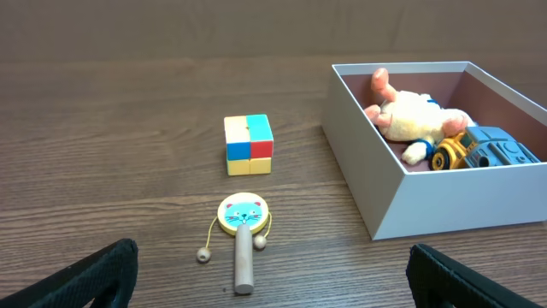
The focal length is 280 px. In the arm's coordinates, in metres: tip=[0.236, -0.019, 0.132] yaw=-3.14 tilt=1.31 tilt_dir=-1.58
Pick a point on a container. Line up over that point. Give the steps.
Container: pixel (461, 197)
Going straight down, the gripper lands: below the image
Error right in the image ~ 0.163 m
Error up in the image ~ 0.103 m
Image right, in the arm's axes = (cos(yaw), sin(yaw)) = (cos(-3.14), sin(-3.14)) = (-1.000, -0.002)
Image up, in the arm's axes = (-sin(yaw), cos(yaw)) = (0.002, -1.000)
Move = error right * image right + error up * image up = 0.163 * (-1.000, -0.002) + 0.103 * (0.002, -1.000) = (-0.163, -0.103) m
Goal = tip + move = (0.236, -0.019) + (-0.163, -0.103) = (0.073, -0.122) m
Distance to move = sqrt((-0.163)**2 + (-0.103)**2) = 0.193 m
Lined up before moving (within 0.02 m)? 0.193 >= 0.02, so no
